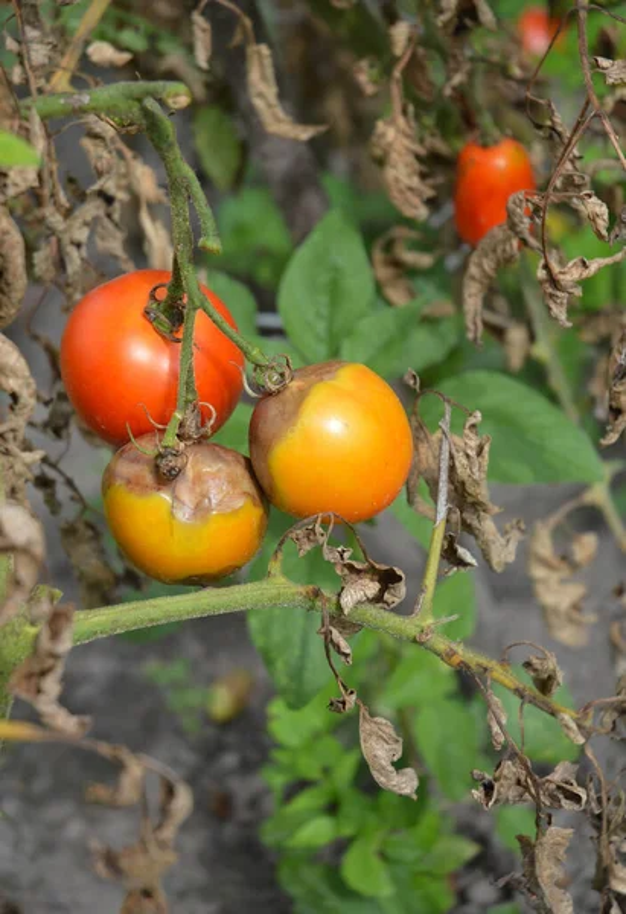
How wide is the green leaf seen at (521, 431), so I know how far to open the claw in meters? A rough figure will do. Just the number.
0.04
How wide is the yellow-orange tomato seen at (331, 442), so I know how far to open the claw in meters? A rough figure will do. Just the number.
0.05
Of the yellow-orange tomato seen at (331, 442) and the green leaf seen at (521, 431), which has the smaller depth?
yellow-orange tomato
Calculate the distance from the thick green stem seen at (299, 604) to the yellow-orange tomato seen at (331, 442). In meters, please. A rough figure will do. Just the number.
0.05
